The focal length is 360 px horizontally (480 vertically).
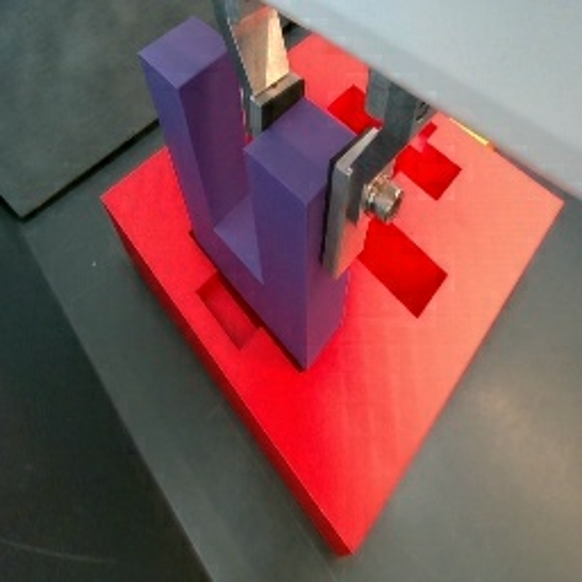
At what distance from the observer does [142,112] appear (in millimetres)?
345

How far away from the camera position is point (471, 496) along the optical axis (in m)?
0.220

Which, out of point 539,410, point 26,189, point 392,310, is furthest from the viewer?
point 26,189

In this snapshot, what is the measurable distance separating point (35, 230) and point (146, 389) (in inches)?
6.34

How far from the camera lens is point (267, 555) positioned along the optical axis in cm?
20.7

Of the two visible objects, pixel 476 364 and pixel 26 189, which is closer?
pixel 476 364

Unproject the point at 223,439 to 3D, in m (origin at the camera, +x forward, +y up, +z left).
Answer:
(0.234, -0.072, 0.040)

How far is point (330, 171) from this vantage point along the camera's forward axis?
11.7cm

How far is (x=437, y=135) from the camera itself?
27.1cm

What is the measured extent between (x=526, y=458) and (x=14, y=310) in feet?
1.094

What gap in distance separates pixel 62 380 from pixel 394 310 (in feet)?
0.666

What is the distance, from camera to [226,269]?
21.4 centimetres

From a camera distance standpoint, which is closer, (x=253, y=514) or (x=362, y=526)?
(x=362, y=526)

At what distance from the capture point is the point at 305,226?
0.398 feet

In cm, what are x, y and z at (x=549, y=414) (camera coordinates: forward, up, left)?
(23.9, -6.2, -18.0)

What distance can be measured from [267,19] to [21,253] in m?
0.259

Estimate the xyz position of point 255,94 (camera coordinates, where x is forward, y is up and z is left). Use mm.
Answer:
(130, 55, 10)

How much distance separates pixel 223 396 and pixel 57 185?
216 millimetres

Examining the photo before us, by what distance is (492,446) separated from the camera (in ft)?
0.759

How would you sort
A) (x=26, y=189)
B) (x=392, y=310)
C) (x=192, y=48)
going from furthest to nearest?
(x=26, y=189) > (x=392, y=310) > (x=192, y=48)

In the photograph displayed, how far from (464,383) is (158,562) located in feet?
0.692

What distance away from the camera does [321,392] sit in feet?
0.630

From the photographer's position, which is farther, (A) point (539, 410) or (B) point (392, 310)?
(A) point (539, 410)
